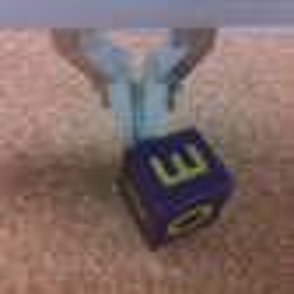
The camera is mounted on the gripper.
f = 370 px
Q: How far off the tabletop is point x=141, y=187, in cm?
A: ~3.2 centimetres
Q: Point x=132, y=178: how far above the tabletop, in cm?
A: ~2.8 centimetres
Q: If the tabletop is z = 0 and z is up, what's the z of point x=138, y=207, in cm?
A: ~1.6 centimetres
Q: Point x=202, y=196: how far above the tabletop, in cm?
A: ~2.8 centimetres
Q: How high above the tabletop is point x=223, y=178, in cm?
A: ~3.2 centimetres
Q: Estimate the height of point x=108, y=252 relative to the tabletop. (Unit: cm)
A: ~0.0 centimetres
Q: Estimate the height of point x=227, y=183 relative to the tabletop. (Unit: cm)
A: ~3.1 centimetres
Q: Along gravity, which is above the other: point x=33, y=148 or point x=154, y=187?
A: point x=154, y=187
